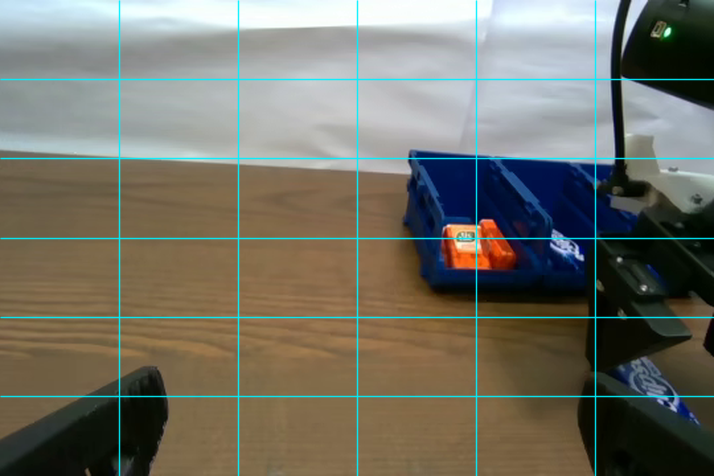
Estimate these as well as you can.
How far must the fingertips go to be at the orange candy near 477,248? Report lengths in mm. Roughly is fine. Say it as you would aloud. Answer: three hundred thirty-five millimetres
